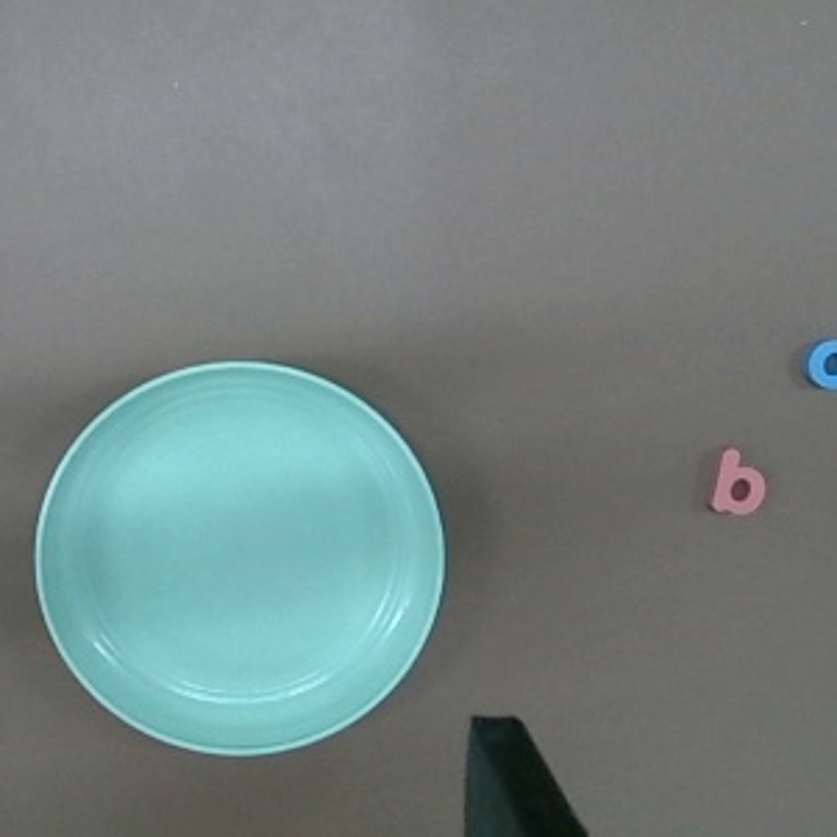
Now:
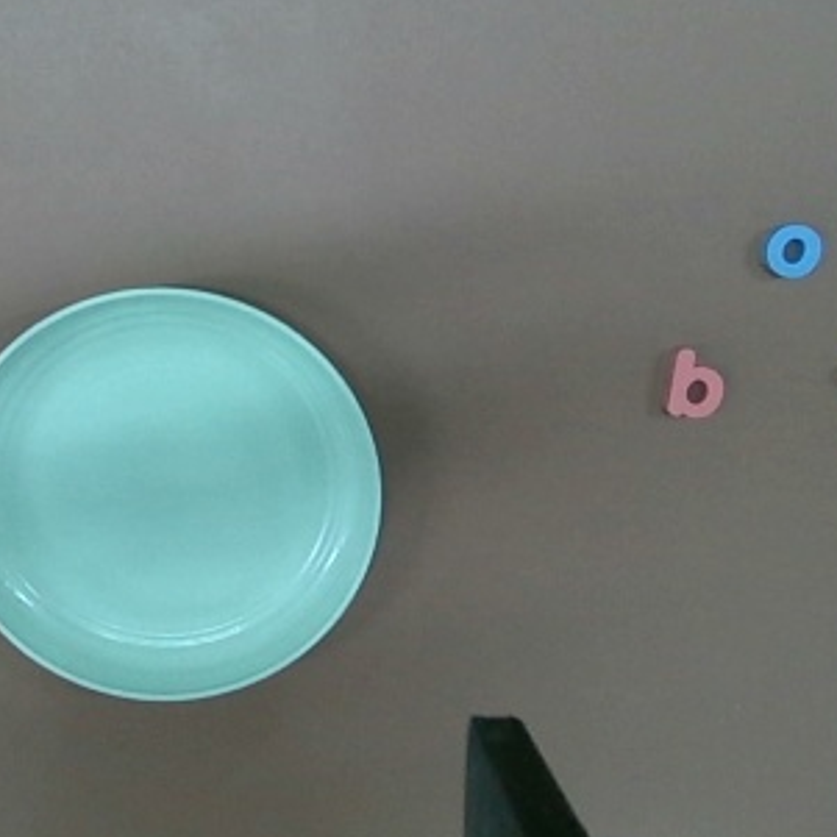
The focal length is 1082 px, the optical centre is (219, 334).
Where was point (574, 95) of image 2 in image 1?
[637, 210]
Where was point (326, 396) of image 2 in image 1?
[396, 471]
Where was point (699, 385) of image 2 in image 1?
[742, 483]
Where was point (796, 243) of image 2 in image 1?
[836, 357]
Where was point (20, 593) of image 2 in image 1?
[97, 643]
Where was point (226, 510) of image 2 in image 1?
[296, 575]
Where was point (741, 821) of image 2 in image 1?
out of view
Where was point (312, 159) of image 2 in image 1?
[396, 254]
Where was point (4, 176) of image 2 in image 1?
[113, 252]
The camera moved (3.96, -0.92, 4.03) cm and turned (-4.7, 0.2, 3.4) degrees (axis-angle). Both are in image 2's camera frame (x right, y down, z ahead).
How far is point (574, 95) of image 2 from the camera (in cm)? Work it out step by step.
Same point in image 1: (637, 210)
Lens distortion: small
With the camera's turn undone = (637, 210) rotated by (4.7, -0.2, -3.4) degrees = (628, 94)
Shift in x = 628 - 574 = 54 px
Pixels from centre = 628 - 219 = 409 px
Depth = (focal length × move right - pixels from centre × move ahead) / shift = (1082 × 3.96 - 409 × 4.03) / 54 = (4284.72 - 1648.27) / 54 = 2636.45 / 54 = 48.8 cm
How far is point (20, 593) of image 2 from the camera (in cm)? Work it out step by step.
Same point in image 1: (97, 643)
Lens distortion: small
With the camera's turn undone = (97, 643) rotated by (4.7, -0.2, -3.4) degrees = (111, 556)
Shift in x = 111 - 20 = 91 px
Pixels from centre = 111 - 219 = -108 px
Depth = (focal length × move right - pixels from centre × move ahead) / shift = (1082 × 3.96 - (-108) × 4.03) / 91 = (4284.72 - (-435.24)) / 91 = 4719.96 / 91 = 51.9 cm
